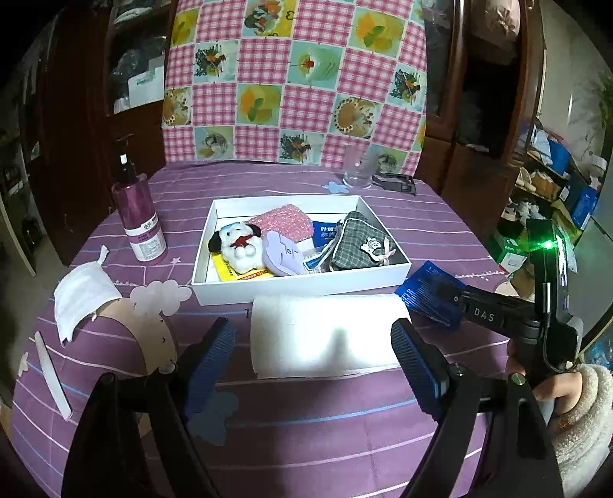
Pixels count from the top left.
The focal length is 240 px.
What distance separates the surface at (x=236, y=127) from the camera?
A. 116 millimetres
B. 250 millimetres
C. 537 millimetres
C
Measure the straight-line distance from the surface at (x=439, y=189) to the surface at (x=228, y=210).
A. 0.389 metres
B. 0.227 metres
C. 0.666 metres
C
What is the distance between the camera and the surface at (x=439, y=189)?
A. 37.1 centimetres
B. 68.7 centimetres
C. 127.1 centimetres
B
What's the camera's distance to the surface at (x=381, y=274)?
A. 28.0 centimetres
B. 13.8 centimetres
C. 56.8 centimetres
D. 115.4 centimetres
A
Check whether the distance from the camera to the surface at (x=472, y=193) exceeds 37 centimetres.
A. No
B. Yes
B
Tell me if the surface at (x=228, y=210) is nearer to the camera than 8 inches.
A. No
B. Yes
A
